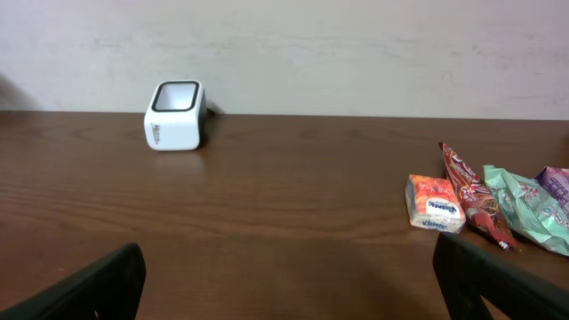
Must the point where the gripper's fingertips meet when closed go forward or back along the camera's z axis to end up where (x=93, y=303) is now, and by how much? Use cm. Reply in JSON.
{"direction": "back", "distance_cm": 2.2}

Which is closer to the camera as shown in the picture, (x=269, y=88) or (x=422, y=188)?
(x=422, y=188)

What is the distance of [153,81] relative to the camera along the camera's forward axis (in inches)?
23.66

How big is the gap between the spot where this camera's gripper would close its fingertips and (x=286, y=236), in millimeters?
237

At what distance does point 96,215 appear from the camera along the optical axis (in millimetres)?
356

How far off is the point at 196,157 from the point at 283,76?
242 mm

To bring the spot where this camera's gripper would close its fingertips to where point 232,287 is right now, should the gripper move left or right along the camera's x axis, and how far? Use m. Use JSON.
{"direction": "left", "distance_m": 0.046}

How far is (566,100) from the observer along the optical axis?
56.5 centimetres

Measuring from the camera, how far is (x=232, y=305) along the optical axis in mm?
255

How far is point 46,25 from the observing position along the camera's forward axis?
558mm

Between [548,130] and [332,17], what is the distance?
0.469m

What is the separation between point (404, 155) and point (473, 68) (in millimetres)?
244

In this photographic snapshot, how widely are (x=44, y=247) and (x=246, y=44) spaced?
17.35 inches

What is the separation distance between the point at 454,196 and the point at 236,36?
1.479 feet

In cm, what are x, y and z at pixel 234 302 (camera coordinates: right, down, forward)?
(-4.2, 12.9, 25.7)

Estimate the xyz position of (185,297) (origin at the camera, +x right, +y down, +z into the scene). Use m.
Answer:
(-0.088, 0.127, 0.261)

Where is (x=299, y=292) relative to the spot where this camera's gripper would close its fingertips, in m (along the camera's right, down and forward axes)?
(0.016, 0.088, 0.171)

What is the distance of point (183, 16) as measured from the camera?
0.534 meters

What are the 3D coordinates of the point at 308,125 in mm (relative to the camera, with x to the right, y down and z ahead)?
(54, -65, 573)

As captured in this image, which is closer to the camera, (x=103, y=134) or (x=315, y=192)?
(x=315, y=192)

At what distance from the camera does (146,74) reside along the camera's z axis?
59.4 centimetres

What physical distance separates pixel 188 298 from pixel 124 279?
0.202 meters

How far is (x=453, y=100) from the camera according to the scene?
1.899 feet

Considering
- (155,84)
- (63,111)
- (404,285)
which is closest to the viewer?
(404,285)

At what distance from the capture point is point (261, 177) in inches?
16.63

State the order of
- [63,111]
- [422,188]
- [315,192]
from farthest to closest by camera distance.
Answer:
[63,111], [315,192], [422,188]
